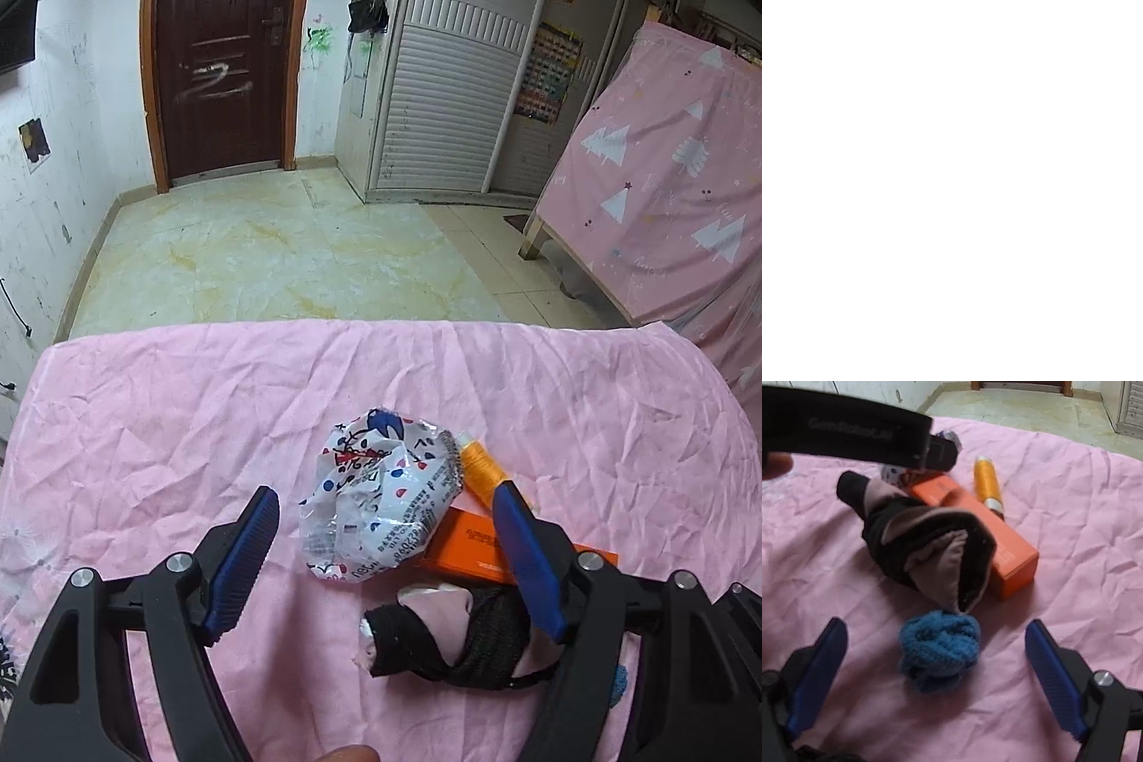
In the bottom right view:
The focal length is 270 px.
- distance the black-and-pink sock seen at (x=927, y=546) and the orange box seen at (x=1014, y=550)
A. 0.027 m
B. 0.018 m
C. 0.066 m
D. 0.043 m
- D
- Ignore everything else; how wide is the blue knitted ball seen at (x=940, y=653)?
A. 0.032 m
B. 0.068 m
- A
